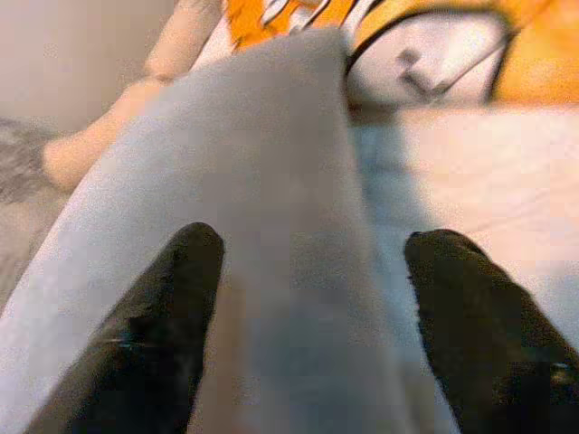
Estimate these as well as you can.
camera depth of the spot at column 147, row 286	7.3 centimeters
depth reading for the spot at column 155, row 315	6.6 centimeters
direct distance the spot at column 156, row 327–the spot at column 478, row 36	19.4 centimeters
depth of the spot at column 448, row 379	7.9 centimeters
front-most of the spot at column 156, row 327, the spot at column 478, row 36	the spot at column 156, row 327
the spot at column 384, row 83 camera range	22.4 centimeters
